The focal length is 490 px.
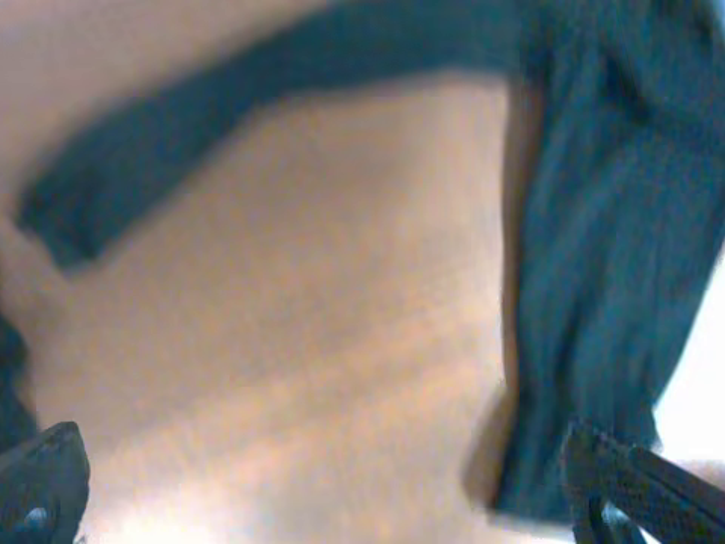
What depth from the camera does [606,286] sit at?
0.458m

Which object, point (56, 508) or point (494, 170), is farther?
point (494, 170)

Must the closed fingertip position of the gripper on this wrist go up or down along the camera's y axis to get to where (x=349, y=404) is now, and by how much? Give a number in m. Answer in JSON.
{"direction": "down", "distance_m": 0.083}

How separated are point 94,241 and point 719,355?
0.574 metres

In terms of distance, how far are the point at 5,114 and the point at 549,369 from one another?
54.4 centimetres

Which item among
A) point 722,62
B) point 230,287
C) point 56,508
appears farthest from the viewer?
point 722,62

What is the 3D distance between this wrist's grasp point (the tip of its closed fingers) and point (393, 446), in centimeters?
36.1

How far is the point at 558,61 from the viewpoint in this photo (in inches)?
18.18

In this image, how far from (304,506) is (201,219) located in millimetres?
269

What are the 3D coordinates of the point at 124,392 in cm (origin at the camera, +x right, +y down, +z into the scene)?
(-20.9, 10.6, 41.5)

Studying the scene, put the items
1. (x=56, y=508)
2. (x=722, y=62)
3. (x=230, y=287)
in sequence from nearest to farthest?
(x=56, y=508) < (x=230, y=287) < (x=722, y=62)

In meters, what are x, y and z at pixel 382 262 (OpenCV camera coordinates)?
(0.017, -0.009, 0.444)

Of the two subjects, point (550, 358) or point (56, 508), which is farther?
point (550, 358)

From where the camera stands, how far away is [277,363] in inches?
16.90

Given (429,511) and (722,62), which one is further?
(722,62)

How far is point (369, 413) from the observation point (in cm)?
43.4

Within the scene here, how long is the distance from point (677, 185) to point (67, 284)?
557 mm

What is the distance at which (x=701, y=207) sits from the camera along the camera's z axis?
1.523 ft

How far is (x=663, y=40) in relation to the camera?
1.517 ft

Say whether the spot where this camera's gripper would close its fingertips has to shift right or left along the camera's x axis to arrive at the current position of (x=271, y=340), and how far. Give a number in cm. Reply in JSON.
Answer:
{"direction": "left", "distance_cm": 7.4}

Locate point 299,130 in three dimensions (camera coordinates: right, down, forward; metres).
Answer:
(-0.058, -0.129, 0.445)

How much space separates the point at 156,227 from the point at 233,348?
0.128 metres

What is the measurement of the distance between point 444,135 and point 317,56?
137mm

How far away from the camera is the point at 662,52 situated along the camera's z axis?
463 mm

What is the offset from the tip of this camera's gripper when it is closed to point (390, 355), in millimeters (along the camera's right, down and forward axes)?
(32, 41, 344)

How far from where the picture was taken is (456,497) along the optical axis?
1.430ft

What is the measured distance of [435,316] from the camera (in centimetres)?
44.5
